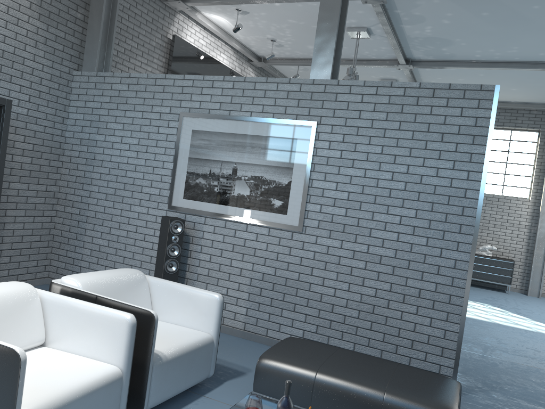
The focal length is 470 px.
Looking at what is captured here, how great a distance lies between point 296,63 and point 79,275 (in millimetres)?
6887

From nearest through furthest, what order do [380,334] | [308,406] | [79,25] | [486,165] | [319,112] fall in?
[308,406] → [486,165] → [380,334] → [319,112] → [79,25]

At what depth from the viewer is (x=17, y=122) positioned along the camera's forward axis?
16.1 ft

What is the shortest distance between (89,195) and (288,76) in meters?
6.33

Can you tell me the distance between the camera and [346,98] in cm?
419

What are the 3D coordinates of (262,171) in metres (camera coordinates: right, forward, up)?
(-0.10, 4.48, 0.32)

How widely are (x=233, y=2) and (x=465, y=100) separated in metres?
3.80

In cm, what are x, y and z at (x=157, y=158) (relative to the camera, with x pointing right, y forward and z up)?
(-121, 498, 48)

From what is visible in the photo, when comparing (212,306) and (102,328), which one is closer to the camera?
(102,328)

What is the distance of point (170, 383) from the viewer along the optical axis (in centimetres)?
289

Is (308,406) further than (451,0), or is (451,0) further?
(451,0)

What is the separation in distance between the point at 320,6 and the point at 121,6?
299cm

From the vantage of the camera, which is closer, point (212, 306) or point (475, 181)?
point (212, 306)

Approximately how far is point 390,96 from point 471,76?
5.50 metres

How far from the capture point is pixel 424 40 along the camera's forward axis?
7.15m

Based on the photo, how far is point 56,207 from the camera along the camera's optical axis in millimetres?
5511

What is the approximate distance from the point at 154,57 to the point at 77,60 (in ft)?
4.65

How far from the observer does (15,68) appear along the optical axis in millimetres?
4807

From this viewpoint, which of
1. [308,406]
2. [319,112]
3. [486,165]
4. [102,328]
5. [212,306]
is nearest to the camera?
[102,328]

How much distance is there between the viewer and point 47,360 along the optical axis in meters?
2.52

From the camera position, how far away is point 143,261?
5005mm

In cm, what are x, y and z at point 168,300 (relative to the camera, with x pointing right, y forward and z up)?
(-77, 350, -71)

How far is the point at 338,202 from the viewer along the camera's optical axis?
13.7 ft
